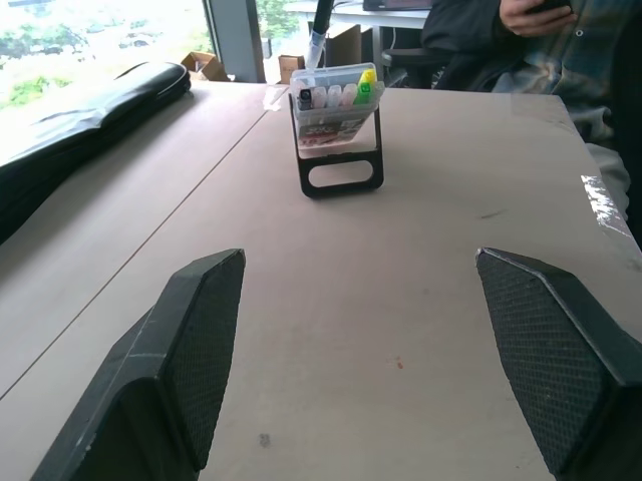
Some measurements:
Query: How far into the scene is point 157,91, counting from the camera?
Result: 0.540m
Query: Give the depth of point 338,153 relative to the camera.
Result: 0.394m
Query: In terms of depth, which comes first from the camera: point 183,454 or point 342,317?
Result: point 183,454
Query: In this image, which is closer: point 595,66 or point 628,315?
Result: point 628,315
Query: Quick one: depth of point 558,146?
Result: 0.423m
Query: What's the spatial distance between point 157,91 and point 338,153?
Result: 0.307m
